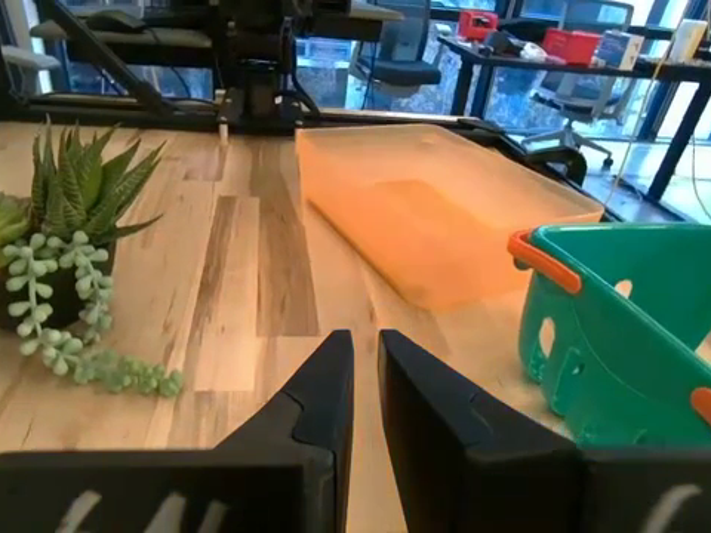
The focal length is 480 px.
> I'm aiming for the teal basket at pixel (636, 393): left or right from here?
right
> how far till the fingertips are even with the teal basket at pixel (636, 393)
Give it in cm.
7.7 cm
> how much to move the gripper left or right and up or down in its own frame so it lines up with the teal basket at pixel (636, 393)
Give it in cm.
12.3 cm to the right; 6.7 cm down
